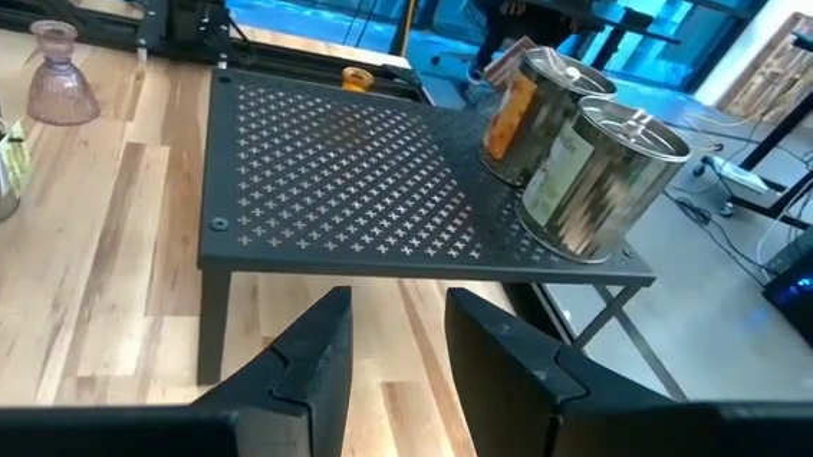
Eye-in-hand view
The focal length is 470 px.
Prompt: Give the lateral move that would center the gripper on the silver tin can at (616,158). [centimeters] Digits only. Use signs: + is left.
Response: -14.4

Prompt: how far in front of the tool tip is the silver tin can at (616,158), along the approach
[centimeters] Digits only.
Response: 18.2

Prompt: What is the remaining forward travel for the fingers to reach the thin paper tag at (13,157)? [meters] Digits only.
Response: 0.255

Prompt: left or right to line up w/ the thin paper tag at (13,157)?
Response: left

